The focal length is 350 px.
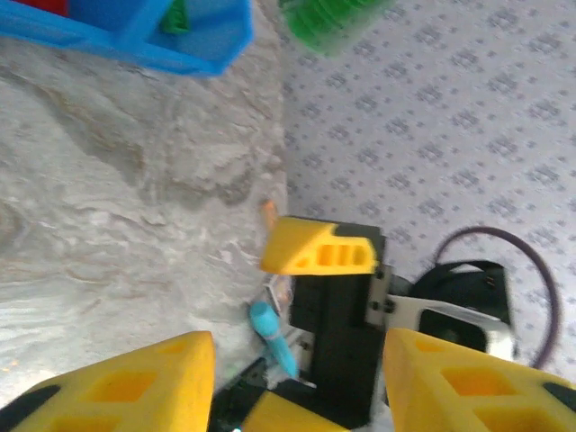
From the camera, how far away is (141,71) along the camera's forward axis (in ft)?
1.390

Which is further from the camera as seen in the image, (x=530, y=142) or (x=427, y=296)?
(x=530, y=142)

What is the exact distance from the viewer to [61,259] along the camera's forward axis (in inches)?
13.31

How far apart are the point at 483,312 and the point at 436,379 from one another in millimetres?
207

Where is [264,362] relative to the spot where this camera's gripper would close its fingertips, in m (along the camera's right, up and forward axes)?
(-0.054, -0.238, 0.566)

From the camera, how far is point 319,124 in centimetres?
81.4

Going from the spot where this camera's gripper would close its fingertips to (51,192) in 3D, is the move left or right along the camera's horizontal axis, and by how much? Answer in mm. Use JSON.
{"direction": "left", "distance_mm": 228}

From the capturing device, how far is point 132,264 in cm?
41.2

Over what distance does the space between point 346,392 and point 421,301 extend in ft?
0.238

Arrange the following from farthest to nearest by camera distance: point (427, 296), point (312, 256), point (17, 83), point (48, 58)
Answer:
point (48, 58) > point (17, 83) > point (427, 296) > point (312, 256)

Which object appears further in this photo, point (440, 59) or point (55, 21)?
point (440, 59)

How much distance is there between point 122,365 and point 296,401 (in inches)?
6.66

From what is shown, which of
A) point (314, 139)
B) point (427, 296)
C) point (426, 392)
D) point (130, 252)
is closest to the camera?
point (426, 392)

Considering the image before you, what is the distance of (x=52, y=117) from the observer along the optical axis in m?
0.330

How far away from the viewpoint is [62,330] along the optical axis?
13.30 inches

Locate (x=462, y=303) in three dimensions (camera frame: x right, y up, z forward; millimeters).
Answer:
(120, -62, 249)

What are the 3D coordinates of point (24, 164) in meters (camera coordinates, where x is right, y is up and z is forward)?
(-0.237, 0.046, 0.309)

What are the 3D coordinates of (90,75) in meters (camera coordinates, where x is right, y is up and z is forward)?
(-0.210, 0.147, 0.364)

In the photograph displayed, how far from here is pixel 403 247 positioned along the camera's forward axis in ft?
2.480

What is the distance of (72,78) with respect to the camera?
0.347m

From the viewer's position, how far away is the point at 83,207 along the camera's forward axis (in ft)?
1.174

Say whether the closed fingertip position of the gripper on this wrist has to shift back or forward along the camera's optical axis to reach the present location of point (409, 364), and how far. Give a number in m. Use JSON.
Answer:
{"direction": "back", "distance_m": 0.021}

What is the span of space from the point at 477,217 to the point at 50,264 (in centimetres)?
68.4

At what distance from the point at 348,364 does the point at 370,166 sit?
0.605 meters

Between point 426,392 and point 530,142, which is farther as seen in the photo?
point 530,142

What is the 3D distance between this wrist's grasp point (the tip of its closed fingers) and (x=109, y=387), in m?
0.044

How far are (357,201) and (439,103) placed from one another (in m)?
0.257
